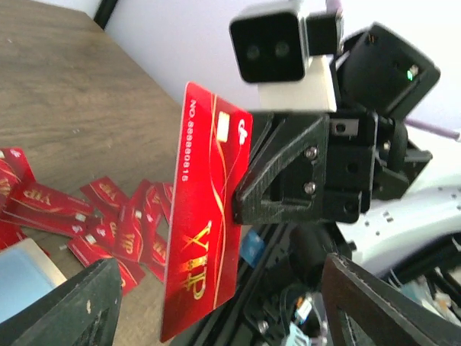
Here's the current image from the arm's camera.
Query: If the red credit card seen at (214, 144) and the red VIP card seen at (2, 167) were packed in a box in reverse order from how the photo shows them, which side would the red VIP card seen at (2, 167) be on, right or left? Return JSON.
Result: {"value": "right"}
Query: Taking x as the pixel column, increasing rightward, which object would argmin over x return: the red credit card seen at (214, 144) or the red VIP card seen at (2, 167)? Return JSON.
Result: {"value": "the red VIP card"}
